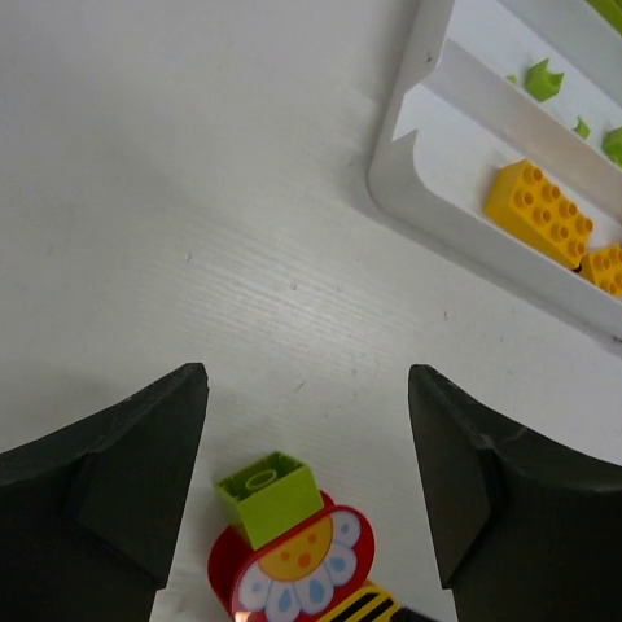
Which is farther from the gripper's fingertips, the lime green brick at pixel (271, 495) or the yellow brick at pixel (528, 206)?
The yellow brick
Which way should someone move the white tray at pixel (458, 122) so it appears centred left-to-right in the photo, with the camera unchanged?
Left
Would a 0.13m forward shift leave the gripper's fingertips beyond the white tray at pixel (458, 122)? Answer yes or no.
No
